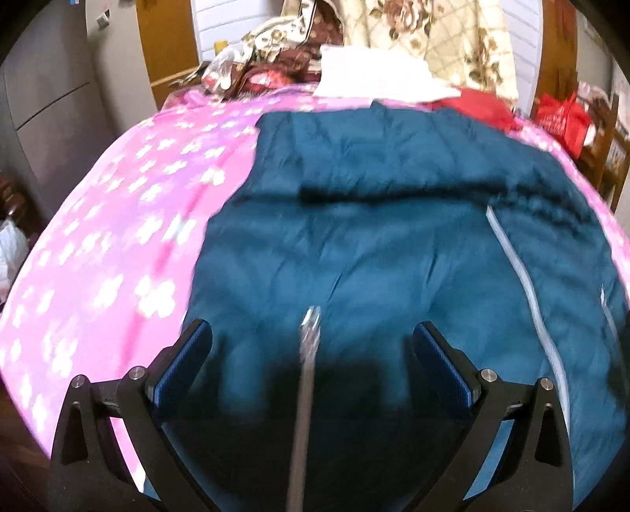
Input: Depth to the spot at (378, 79), please. In cm, please. Format: JSON
Output: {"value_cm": 54}
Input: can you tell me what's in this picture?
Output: two black gripper fingers are over a dark teal padded garment spread on a pink flowery cloth, with more fabrics piled up behind it.
Input: how far is it the spot at (378, 79) to the large dark teal quilted jacket at (375, 243)
In cm, please. Format: JSON
Output: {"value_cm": 64}
Input: How far back from the lens is the pink flowered bedspread at (117, 243)? In cm, please. Format: JSON
Output: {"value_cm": 23}
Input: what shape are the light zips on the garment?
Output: long, thin strips
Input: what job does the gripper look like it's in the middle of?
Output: it looks like it's folding or handling a piece of clothing laid out flat.
